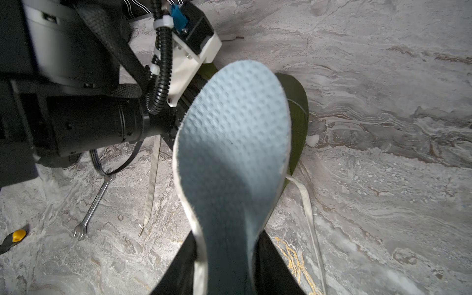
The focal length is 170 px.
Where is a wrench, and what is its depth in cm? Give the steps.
Pixel: (81, 228)
Endpoints: (77, 236), (108, 176)
Size in the image = √((108 - 77)² + (236 - 176)²) = 68 px
Real size ≈ 13.5 cm
Distance = focal length × real size / size in the image = 170 × 13.5 / 68 = 33.8 cm
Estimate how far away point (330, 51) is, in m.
0.270
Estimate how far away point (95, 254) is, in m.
0.322
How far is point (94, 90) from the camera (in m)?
0.149
